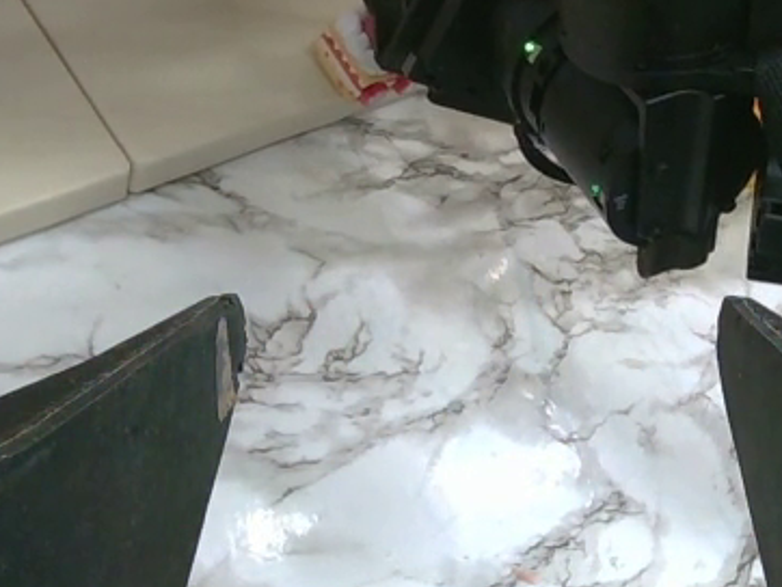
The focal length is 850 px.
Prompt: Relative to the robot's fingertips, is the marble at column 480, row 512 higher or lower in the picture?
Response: lower

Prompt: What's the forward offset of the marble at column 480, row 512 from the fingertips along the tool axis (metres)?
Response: approximately 0.059 m

